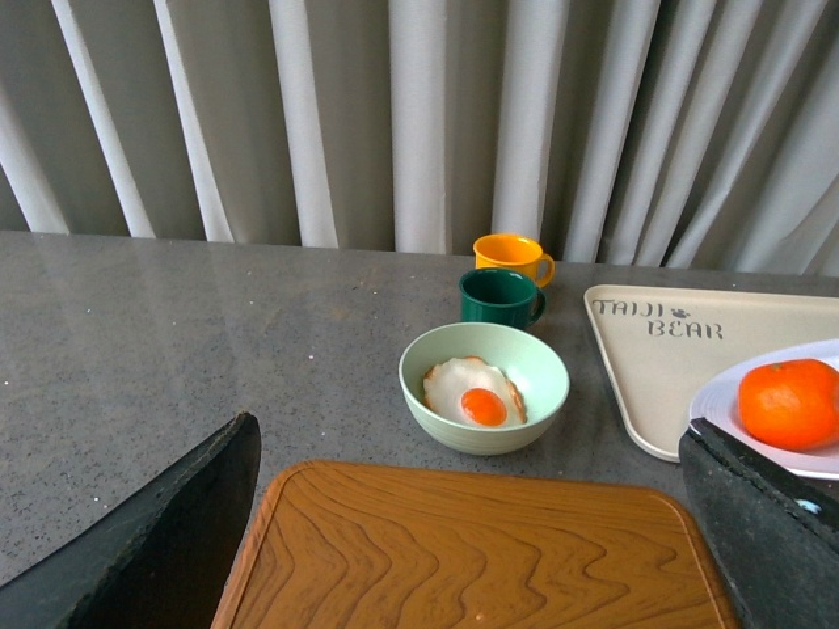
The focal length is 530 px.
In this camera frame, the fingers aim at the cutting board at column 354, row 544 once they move down.
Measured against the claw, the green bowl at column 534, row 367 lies right.
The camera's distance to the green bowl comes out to 0.436 m.
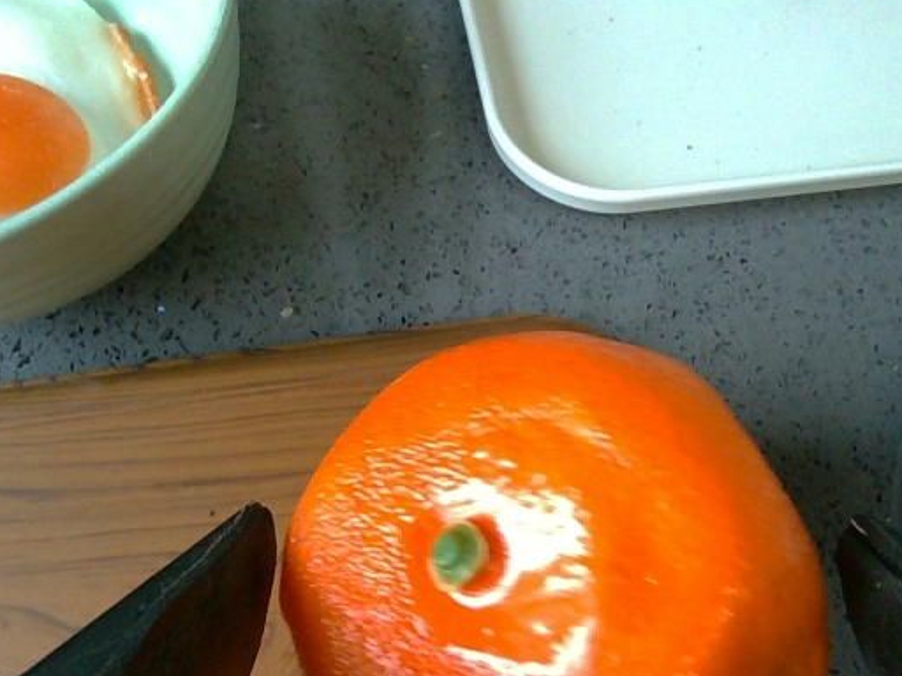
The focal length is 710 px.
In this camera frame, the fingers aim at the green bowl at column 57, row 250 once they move up.
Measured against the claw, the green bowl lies left.
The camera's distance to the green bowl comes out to 0.122 m.
